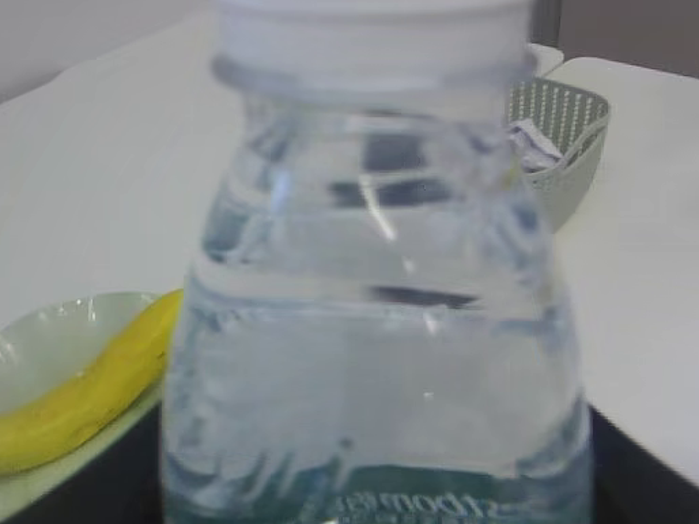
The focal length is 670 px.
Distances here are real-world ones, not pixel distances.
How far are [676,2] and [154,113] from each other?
4.888 feet

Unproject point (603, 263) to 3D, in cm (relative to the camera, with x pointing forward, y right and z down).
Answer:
(53.2, 20.2, 0.1)

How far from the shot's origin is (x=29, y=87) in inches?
35.74

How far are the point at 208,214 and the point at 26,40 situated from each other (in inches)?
17.52

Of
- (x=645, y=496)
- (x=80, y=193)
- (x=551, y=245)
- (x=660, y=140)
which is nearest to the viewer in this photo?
(x=645, y=496)

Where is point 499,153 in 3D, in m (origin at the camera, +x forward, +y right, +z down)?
(0.578, 0.131, -0.095)

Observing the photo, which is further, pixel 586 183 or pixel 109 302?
pixel 586 183

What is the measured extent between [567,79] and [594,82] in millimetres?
30

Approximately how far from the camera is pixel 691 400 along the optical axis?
0.430 meters

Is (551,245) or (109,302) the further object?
(551,245)

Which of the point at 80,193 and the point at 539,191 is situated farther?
the point at 80,193

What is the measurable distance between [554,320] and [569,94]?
8.20 inches

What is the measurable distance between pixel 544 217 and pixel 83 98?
63.3 centimetres

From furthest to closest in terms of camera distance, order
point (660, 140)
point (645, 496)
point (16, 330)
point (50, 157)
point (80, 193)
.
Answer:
point (50, 157) → point (80, 193) → point (660, 140) → point (16, 330) → point (645, 496)

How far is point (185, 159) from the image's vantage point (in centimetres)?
73.0

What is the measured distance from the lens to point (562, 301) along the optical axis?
50.5 centimetres

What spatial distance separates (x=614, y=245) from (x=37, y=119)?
0.696 m

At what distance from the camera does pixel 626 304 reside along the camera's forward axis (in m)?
0.498

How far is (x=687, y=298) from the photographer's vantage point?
494 millimetres

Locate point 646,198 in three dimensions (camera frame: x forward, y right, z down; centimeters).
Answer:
(58.6, 26.1, -5.6)

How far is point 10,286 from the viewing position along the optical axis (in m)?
0.600

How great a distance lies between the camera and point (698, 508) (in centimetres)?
7.6

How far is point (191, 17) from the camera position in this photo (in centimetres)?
103.2
